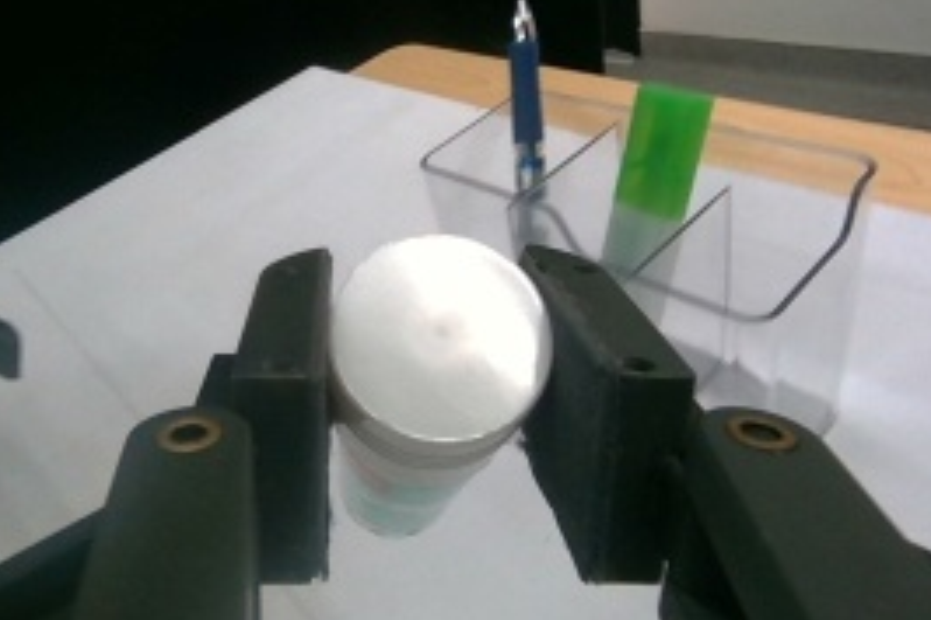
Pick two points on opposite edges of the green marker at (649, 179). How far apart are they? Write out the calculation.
Actual size ≈ 2.2 cm
Endpoints: (621, 173), (689, 188)
Size in pixels = √((689 − 621)² + (188 − 173)²) = 70 px
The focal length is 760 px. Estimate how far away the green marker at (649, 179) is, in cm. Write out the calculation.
Depth = focal length × actual size ÷ size in pixels = 760 × 2.2 ÷ 70 = 23.9 cm
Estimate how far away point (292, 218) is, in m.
0.468
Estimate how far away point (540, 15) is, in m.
1.412
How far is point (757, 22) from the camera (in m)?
1.651
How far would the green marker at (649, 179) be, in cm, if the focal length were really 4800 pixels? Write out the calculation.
Depth = focal length × actual size ÷ size in pixels = 4800 × 2.2 ÷ 70 = 150.9 cm
